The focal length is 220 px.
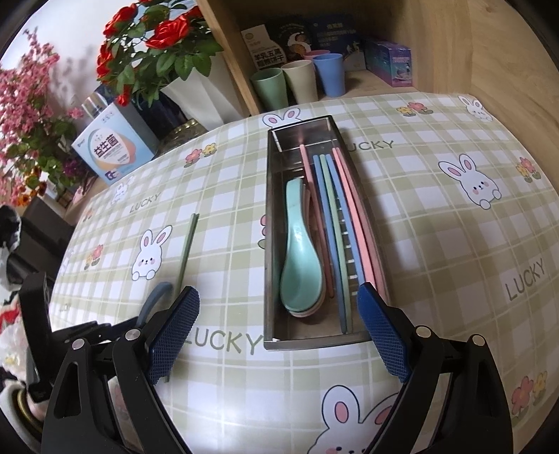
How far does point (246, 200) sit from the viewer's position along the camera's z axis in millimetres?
288

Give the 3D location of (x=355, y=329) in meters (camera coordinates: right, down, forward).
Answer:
(0.064, 0.086, 0.162)

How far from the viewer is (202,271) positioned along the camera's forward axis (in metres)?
0.24

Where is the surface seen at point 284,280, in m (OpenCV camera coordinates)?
(0.004, 0.045, 0.179)

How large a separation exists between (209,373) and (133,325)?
118 millimetres

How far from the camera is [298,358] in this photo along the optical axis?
0.530ft

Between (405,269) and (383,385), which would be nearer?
(383,385)

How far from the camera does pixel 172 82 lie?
327mm

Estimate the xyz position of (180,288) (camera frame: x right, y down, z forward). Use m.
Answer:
(-0.120, 0.074, 0.238)

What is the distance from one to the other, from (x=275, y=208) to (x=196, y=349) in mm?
169

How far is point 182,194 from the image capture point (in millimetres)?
348

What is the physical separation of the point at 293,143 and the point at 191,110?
27.3cm

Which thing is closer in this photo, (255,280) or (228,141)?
(255,280)

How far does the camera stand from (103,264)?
1.062 feet

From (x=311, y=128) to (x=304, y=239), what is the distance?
0.623 feet

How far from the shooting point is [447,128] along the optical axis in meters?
0.26

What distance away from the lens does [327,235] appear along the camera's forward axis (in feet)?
0.72

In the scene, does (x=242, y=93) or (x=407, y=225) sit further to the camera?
(x=242, y=93)

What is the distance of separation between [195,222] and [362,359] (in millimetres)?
266

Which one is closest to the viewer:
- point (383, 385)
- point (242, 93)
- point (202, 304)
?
point (383, 385)

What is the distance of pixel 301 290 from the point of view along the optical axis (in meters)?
0.17

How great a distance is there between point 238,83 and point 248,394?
47.7 cm

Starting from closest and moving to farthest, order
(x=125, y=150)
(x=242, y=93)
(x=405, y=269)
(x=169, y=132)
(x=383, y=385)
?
(x=383, y=385), (x=405, y=269), (x=242, y=93), (x=125, y=150), (x=169, y=132)
